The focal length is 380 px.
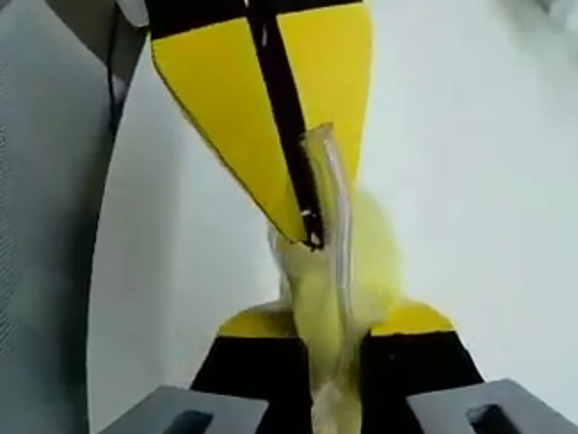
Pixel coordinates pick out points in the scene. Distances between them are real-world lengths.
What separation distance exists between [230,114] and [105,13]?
5.791 ft

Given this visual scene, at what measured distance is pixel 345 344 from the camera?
0.085 m

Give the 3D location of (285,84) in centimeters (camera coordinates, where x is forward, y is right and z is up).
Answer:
(8.8, -0.1, 3.2)

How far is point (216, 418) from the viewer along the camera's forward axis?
0.061 m

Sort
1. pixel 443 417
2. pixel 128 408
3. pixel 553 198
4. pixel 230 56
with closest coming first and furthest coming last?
pixel 443 417 → pixel 230 56 → pixel 128 408 → pixel 553 198

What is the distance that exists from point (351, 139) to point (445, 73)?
0.384 m

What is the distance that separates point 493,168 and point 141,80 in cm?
39.5

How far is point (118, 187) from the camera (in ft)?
1.082

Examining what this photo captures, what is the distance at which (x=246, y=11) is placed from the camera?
8.1 cm

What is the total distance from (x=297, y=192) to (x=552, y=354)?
36.9 cm

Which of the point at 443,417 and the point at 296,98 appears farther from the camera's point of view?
the point at 296,98

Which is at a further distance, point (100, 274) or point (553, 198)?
point (553, 198)

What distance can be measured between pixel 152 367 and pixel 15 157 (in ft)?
0.658

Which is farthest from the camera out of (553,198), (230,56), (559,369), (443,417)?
(553,198)

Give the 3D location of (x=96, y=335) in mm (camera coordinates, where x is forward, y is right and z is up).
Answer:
(289, -167, -111)

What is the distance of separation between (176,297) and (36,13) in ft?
0.889

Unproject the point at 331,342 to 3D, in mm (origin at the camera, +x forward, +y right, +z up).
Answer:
(85, 9, -30)

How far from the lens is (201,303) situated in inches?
12.07

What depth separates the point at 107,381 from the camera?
278 mm

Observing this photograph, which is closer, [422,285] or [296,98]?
[296,98]

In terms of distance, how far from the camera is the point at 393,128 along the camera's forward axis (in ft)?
1.214

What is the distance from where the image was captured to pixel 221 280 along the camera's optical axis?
314mm

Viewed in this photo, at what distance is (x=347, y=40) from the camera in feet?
0.278
